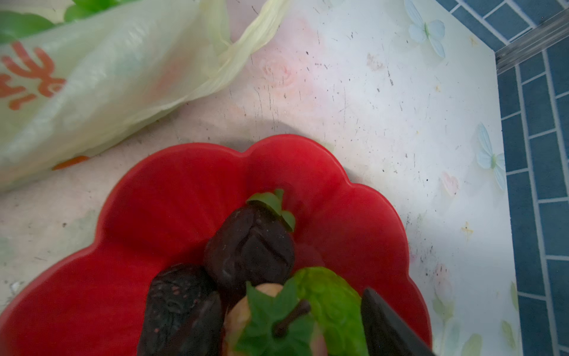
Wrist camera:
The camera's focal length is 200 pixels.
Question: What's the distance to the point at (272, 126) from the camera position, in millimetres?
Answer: approx. 203 mm

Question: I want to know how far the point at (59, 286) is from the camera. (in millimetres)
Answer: approx. 92 mm

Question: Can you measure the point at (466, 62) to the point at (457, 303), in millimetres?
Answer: approx. 403 mm

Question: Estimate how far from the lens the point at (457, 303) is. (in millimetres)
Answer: approx. 255 mm

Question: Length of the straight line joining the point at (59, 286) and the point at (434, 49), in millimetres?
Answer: approx. 511 mm

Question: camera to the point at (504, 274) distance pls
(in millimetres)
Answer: approx. 304 mm

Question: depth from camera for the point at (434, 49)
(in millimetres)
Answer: approx. 345 mm

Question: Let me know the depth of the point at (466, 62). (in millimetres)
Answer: approx. 381 mm

